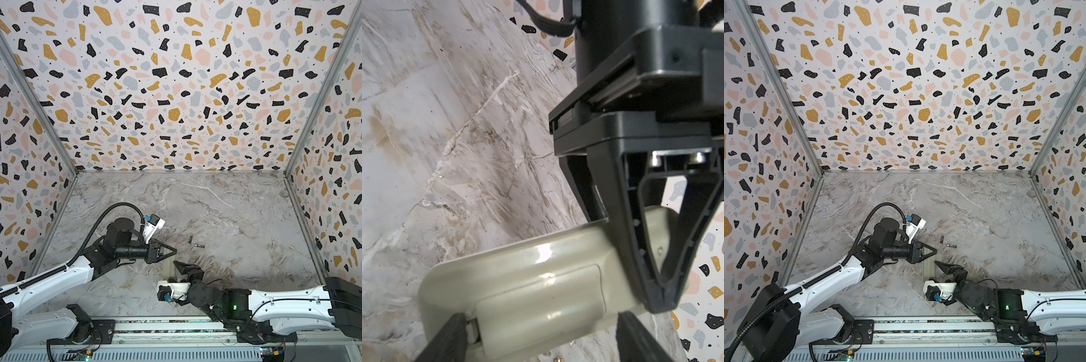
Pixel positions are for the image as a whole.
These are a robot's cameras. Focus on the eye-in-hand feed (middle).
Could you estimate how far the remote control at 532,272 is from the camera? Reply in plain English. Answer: I'd say 10.2 centimeters.
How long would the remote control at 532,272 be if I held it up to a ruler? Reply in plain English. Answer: 8.7 centimeters or so.
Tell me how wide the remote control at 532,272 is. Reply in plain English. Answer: Around 4.7 centimeters, I'd say.
